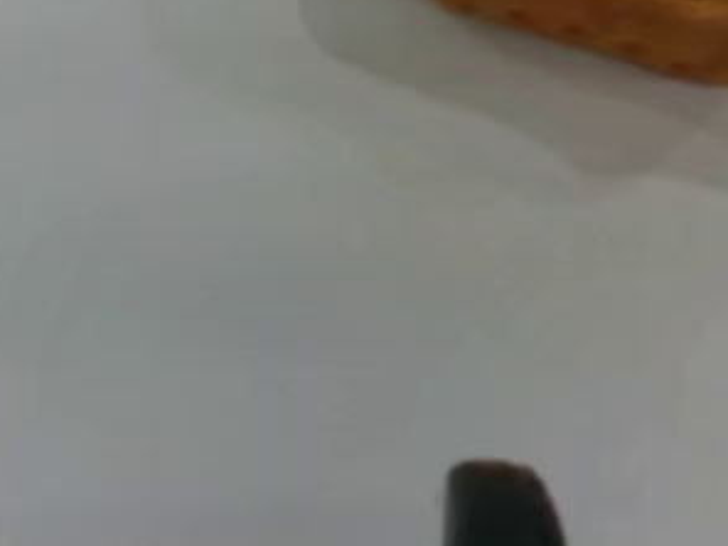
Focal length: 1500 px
How far from the camera would you say the spot at pixel x=355, y=57 is? 56.7 cm.
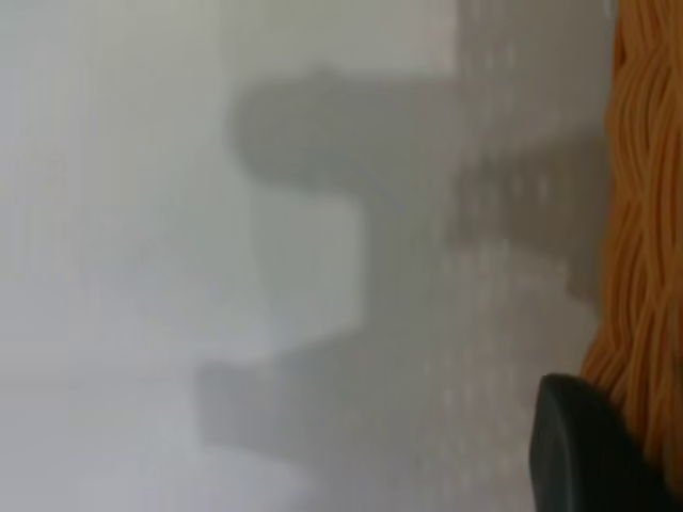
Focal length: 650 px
How far from the camera would you say the spot at pixel x=224, y=431 is? 19.7 cm.
